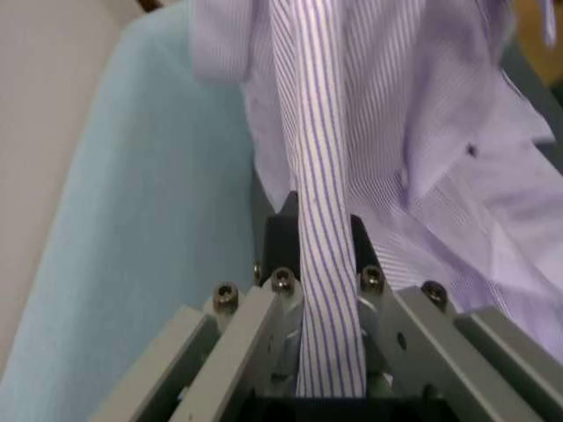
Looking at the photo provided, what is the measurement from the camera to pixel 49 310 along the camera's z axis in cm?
35.7

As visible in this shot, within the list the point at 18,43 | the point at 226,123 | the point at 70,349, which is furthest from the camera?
the point at 226,123

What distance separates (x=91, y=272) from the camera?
39.7 centimetres

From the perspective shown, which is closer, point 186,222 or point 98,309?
point 98,309

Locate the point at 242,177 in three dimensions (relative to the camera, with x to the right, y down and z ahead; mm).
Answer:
(-105, -75, 807)

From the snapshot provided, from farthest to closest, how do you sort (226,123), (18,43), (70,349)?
(226,123) > (18,43) > (70,349)

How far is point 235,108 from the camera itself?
768 mm

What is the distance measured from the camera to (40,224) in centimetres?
44.6

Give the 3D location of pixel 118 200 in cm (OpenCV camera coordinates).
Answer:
(-26.3, -1.5, 46.2)

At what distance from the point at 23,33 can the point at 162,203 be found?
333mm

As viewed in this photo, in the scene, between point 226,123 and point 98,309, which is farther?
point 226,123

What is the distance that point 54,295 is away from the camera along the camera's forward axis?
0.36 metres

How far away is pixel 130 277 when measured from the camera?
1.438 feet

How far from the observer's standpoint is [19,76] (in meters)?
0.48

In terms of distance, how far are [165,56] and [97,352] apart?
18.82 inches

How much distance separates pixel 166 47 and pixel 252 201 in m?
0.35

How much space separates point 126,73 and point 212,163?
0.23 m

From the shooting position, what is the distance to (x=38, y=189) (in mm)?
456

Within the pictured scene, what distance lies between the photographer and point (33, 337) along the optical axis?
34.6cm

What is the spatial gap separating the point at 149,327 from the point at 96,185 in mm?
189

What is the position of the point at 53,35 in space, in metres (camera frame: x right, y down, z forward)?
(-0.450, -0.263, 0.561)

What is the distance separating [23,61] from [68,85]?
7.0cm
